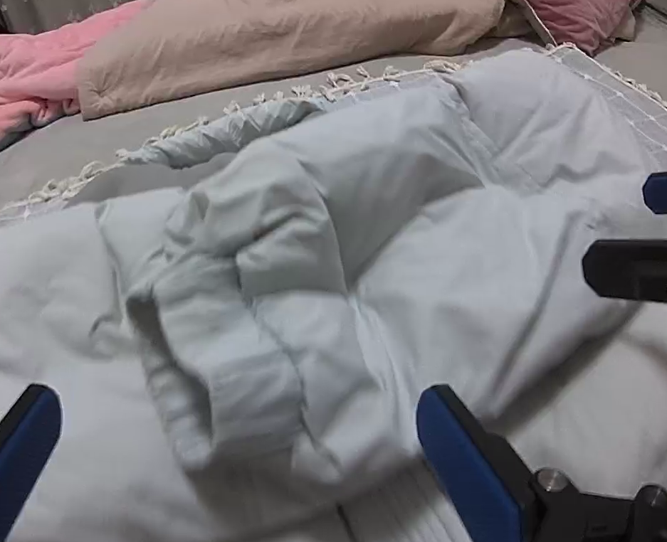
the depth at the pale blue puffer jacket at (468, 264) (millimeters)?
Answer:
184 millimeters
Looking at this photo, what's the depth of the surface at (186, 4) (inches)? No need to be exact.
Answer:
27 inches
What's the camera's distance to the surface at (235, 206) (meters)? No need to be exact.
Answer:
0.17 meters
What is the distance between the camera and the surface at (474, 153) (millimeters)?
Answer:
223 millimeters
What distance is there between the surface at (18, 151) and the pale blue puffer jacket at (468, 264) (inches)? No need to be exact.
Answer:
31 inches
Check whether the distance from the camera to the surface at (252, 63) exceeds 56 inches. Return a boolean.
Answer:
false
